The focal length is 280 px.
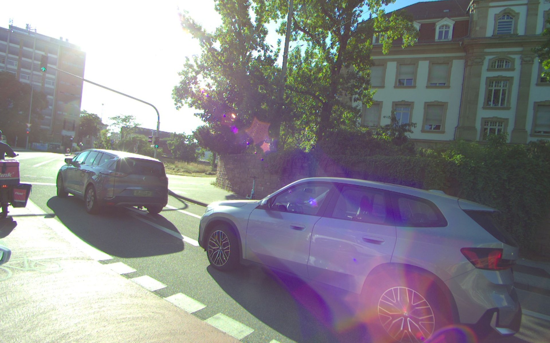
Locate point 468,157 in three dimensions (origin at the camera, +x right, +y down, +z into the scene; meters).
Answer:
(5.98, -0.66, 8.78)

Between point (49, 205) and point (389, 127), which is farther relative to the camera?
point (389, 127)

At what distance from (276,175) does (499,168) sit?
864cm

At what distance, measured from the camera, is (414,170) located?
366 inches

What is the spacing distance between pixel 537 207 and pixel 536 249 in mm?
1108

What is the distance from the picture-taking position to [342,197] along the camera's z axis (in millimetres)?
3493

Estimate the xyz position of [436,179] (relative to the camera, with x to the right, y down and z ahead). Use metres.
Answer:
(5.01, 0.02, 8.85)

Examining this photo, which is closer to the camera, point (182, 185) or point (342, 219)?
point (342, 219)

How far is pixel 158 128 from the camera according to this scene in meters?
20.3

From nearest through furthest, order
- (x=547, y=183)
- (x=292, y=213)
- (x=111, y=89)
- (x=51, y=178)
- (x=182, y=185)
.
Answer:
1. (x=292, y=213)
2. (x=547, y=183)
3. (x=51, y=178)
4. (x=111, y=89)
5. (x=182, y=185)

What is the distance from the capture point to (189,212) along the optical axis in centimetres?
976

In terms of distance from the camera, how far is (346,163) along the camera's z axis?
10982mm

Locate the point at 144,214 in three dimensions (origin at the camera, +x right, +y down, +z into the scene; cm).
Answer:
(-385, 99, 828)

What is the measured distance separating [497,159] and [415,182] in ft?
7.32

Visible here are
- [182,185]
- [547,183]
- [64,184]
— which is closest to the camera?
[547,183]

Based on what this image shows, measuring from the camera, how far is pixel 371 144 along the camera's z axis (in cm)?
1115

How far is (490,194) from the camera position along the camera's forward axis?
799cm

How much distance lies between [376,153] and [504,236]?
861 centimetres

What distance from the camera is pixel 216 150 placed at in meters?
19.7

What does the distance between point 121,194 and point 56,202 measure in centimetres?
298

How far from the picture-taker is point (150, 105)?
64.3 feet

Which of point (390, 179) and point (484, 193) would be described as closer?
point (484, 193)

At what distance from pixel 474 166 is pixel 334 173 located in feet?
15.4
